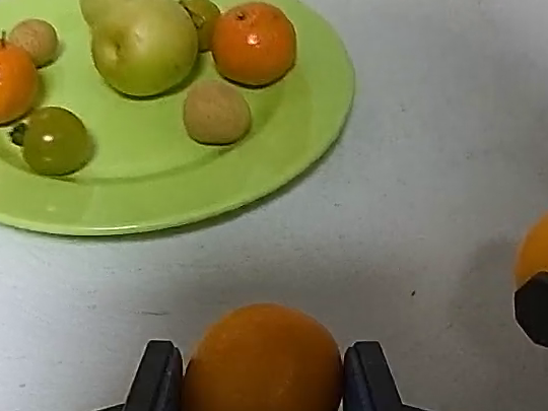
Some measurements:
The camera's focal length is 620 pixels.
**Is the green apple at <142, 49> narrow enough for the jaws at an opening of 0.09 m? Answer yes or no.**
yes

**Does the lime-green plate at <147, 177> need moving right or left to be centred horizontally in the frame?**
right

**Along the camera's axes, how far is it from the lime-green plate at <147, 177> to the green apple at <142, 49> in each of left/right, up/down and forward/back?**
left by 0.006 m, up by 0.058 m and forward by 0.016 m

